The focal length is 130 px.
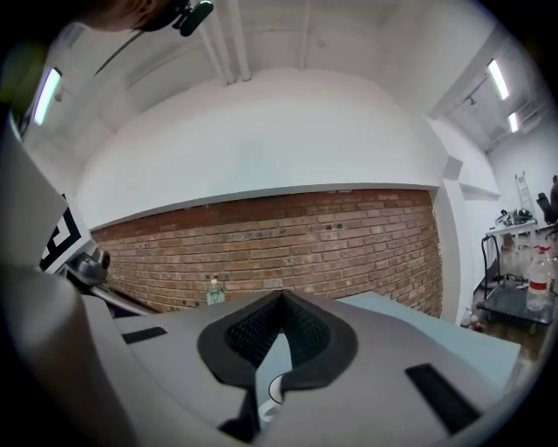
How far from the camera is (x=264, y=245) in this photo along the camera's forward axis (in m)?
0.783

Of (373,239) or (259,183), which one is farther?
(373,239)

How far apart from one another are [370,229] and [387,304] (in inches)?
19.07

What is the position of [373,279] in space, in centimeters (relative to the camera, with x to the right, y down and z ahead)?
(61.3, 36.6, 74.0)

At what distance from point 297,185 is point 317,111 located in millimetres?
714

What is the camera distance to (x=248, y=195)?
76.0 cm

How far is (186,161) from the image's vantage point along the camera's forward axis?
0.747m

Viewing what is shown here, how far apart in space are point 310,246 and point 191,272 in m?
0.801

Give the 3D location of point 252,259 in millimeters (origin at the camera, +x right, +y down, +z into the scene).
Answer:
(-176, 209, 768)

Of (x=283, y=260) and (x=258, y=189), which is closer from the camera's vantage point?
(x=258, y=189)

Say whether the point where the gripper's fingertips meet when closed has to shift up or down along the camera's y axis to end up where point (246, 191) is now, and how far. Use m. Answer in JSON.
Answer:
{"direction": "up", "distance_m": 0.239}

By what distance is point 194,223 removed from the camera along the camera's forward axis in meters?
0.811

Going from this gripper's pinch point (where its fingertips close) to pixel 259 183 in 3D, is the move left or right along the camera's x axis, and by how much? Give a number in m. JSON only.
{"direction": "left", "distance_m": 0.117}

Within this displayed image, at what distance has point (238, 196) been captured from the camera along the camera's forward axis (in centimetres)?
75.3

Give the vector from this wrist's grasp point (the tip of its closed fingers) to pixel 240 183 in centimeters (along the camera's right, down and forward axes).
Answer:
(-22.8, -28.6, 60.2)

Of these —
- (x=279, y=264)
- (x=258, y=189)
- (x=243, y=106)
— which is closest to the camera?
(x=258, y=189)

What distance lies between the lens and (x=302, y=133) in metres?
0.777

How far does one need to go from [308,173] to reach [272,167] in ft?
0.686

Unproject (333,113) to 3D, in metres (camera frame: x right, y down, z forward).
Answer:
(0.412, -0.884, 0.828)

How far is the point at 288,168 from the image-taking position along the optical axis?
2.380ft

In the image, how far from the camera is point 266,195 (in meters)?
0.792

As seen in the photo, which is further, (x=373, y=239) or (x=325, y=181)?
(x=373, y=239)

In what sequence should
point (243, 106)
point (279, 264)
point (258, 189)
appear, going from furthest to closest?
point (243, 106), point (279, 264), point (258, 189)

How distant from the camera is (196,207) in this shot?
0.831 metres

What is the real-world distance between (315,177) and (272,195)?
291mm

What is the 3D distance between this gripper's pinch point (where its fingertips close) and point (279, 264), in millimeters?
680

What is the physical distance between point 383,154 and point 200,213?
54.16 inches
